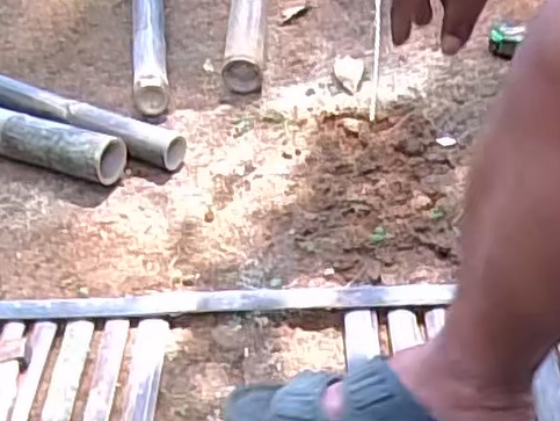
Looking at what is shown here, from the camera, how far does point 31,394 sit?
2.792ft

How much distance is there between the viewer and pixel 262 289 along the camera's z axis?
93.4cm

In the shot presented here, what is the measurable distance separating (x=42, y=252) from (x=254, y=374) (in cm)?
36.3

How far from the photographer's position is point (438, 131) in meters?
1.178

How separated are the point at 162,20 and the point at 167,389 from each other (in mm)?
797

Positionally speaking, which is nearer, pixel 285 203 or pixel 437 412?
pixel 437 412

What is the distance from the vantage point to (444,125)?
46.70 inches

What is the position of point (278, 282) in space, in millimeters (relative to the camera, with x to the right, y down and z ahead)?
(-3, 89, 962)

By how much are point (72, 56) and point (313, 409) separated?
3.097 feet

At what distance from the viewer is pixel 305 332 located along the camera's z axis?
2.986 ft

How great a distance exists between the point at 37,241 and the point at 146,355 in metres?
0.276

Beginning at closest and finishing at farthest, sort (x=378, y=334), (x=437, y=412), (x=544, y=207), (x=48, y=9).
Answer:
(x=544, y=207)
(x=437, y=412)
(x=378, y=334)
(x=48, y=9)

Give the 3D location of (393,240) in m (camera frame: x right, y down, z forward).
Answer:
(0.146, 0.039, 1.016)

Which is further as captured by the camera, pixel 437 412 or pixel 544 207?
pixel 437 412

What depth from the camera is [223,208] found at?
1092mm

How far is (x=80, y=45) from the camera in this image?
1425 millimetres

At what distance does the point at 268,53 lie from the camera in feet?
4.510

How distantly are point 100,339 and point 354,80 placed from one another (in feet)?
2.059

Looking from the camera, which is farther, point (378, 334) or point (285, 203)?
point (285, 203)

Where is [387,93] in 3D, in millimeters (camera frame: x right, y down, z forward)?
(171, -188, 1256)

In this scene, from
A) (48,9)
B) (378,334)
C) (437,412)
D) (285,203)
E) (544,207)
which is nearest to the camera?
(544,207)

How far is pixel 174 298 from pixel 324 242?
213 millimetres

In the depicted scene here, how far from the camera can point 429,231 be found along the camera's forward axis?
102.3 cm
